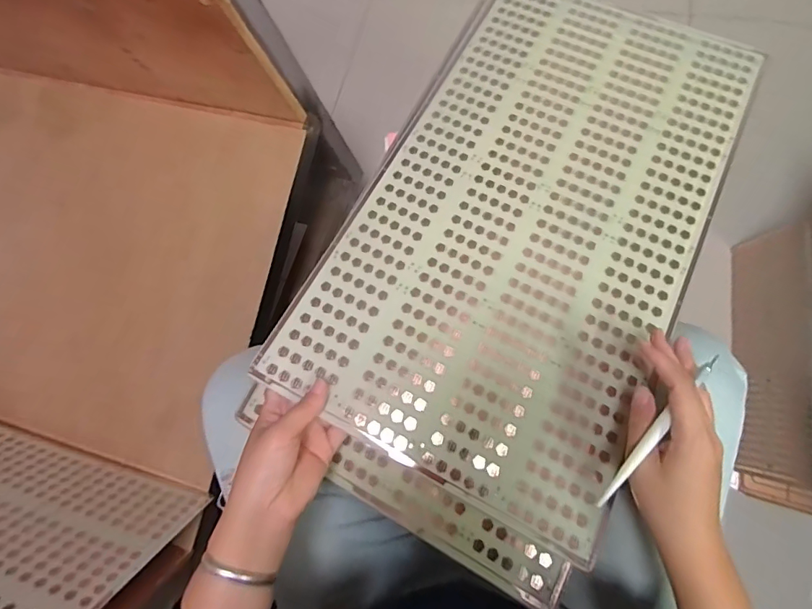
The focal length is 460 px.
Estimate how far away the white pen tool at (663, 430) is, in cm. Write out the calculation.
Edges: (712, 358), (599, 507)
True size across the line of sight ≈ 13.8 cm
Size in pixels = sqrt((712 - 599)^2 + (507 - 358)^2) = 187 px
Distance = focal length * true size / size in pixels = 460 * 13.8 / 187 = 33.9 cm
